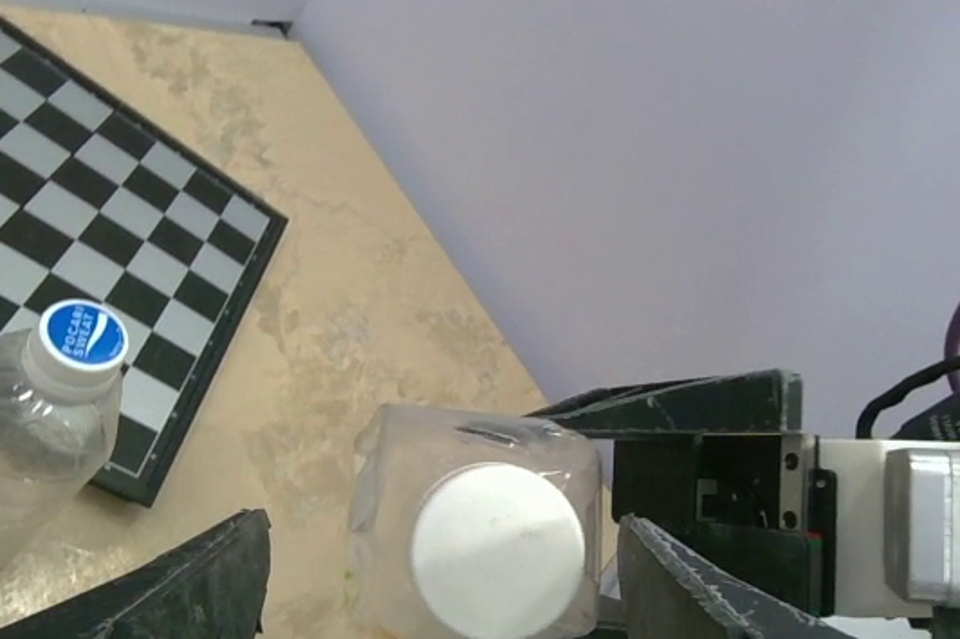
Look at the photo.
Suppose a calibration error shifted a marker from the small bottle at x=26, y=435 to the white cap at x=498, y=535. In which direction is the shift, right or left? right
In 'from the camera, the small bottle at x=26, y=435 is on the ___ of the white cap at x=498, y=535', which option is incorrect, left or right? right
